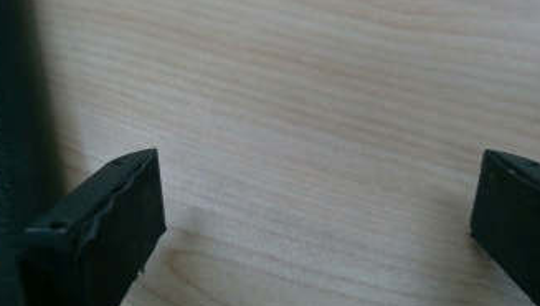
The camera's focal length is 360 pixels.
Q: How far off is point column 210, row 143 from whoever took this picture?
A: 11.8 cm
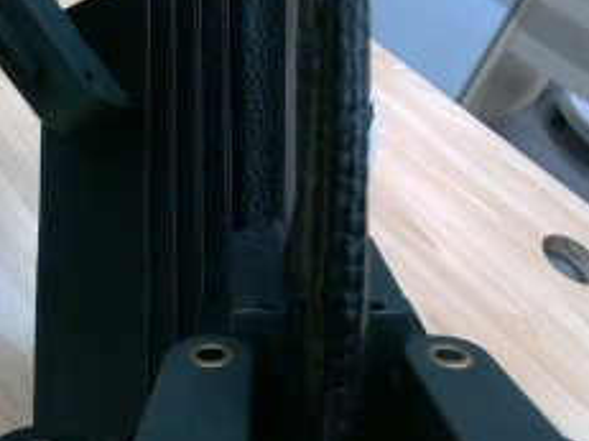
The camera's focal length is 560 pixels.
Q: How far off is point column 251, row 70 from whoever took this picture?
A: 14.2 cm
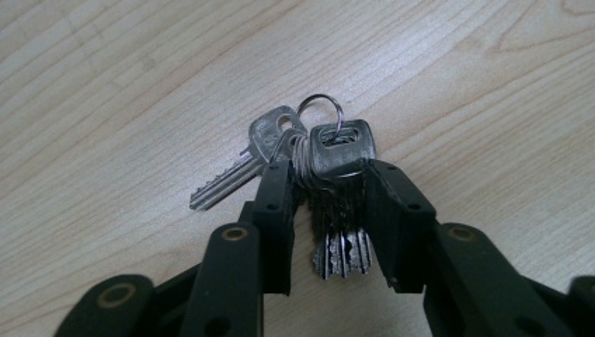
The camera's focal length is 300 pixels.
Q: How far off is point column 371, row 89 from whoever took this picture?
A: 11.3 cm
